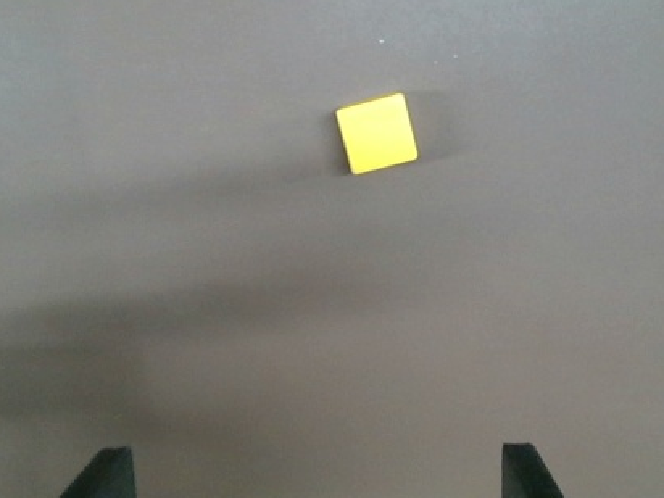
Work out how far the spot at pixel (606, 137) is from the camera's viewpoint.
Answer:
About 19.0 in
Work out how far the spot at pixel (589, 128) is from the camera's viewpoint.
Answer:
About 18.9 in
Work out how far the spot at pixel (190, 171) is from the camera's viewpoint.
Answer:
About 20.2 in
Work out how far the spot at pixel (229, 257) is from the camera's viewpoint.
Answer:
About 20.9 in
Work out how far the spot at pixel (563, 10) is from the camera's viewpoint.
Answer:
About 18.0 in
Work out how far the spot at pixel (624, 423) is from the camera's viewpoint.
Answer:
About 21.7 in
